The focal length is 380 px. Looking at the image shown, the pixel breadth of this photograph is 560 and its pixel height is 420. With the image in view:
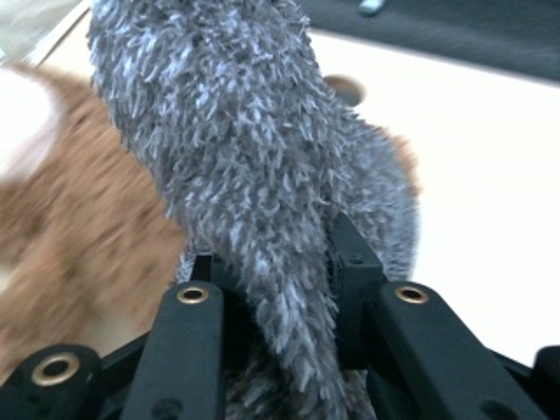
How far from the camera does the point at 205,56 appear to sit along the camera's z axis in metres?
0.084

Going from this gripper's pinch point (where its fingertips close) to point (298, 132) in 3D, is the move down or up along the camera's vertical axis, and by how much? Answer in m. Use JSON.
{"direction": "up", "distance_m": 0.024}

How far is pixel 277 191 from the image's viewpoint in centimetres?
8.2

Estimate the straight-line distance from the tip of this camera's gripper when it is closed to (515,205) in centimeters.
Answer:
26.5

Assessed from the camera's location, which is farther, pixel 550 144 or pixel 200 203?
pixel 550 144

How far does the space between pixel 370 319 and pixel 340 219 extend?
0.027m

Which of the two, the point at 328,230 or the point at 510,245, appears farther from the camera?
the point at 510,245

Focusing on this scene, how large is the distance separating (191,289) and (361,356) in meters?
0.038

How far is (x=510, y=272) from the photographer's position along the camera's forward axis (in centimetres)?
27.5

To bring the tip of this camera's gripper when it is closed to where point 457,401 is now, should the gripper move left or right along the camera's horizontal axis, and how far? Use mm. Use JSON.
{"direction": "right", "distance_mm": 24}

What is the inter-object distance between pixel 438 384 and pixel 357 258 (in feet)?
0.103

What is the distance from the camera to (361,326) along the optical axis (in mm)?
81

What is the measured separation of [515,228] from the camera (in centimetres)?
29.5

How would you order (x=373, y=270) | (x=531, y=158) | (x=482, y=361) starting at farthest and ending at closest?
(x=531, y=158) > (x=373, y=270) > (x=482, y=361)

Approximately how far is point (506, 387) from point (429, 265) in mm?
233

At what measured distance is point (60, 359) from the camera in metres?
0.059

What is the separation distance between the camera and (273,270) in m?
0.077

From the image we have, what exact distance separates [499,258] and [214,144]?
0.868 feet

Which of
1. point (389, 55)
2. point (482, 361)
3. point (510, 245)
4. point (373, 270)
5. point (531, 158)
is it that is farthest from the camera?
point (389, 55)

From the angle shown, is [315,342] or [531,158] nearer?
[315,342]

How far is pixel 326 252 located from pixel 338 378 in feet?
0.085

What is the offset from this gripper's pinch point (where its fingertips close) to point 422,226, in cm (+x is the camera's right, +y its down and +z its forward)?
(10.6, 0.6, 17.9)

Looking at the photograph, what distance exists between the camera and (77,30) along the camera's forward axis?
1.340 ft

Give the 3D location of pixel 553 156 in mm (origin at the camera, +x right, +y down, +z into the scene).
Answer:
(228, -45, 337)

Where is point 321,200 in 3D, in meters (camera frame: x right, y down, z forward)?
(0.009, -0.002, 0.090)

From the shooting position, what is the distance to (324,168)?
0.303ft

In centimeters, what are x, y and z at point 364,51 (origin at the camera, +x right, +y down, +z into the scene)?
(8.8, -16.6, 40.6)
